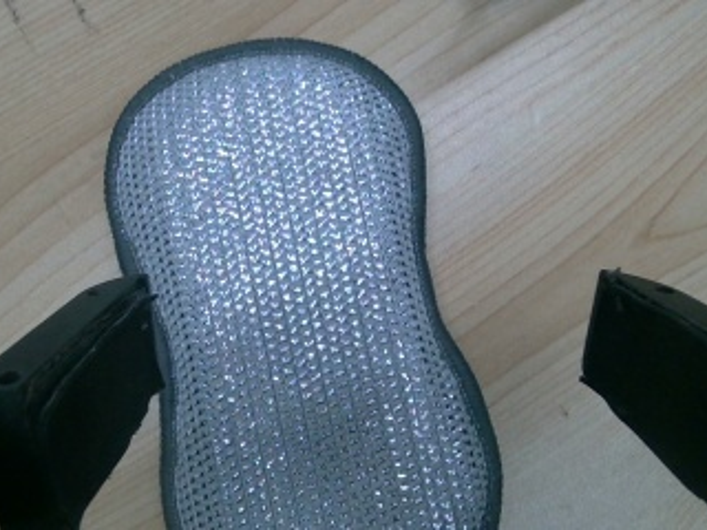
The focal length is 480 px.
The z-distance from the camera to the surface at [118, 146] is 14.2 centimetres.
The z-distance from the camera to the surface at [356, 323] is 14.1 centimetres.
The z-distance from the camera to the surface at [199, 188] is 14.0 centimetres.
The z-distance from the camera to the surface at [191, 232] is 13.9 centimetres.
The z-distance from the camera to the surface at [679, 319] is 7.5 centimetres.
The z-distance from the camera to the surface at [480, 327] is 15.5 centimetres.
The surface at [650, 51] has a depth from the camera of 16.4 centimetres.
